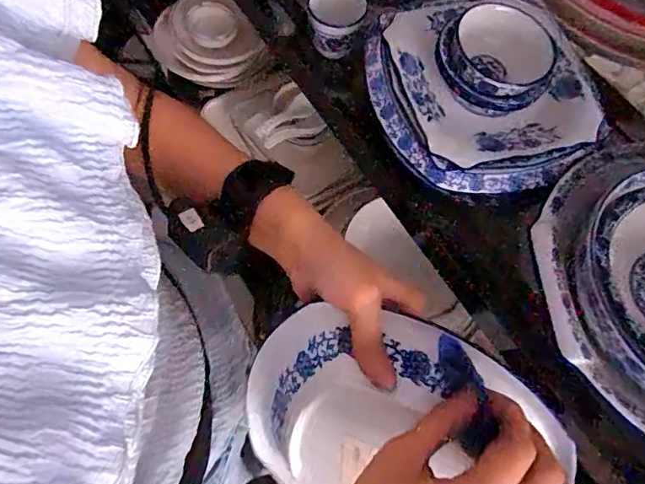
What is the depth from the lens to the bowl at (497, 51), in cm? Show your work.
Edges: (435, 56), (558, 56)
True span across the line of sight ≈ 12.0 cm
Span in pixels = 558 - 435 = 123 px
Focal length ≈ 490 px
Depth = focal length · true span / span in pixels = 490 · 12.0 / 123 = 47.8 cm
